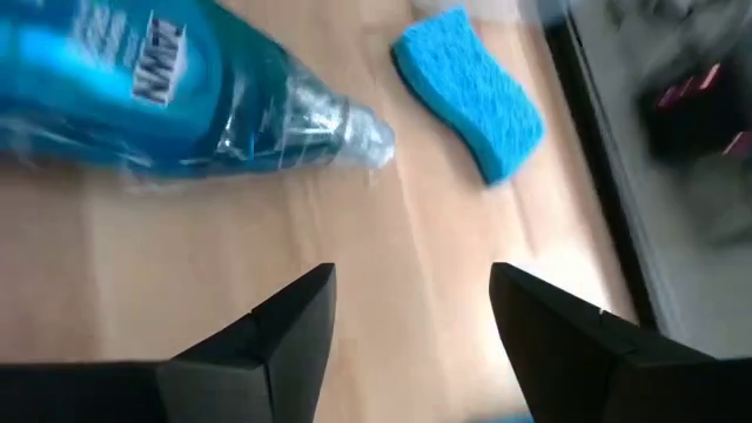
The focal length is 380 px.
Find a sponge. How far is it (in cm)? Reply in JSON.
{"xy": [471, 76], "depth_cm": 23.1}
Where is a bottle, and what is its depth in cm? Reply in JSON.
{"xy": [154, 95], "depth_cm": 11.5}
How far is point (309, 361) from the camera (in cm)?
8.0
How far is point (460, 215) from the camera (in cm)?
22.2
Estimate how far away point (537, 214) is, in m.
0.259
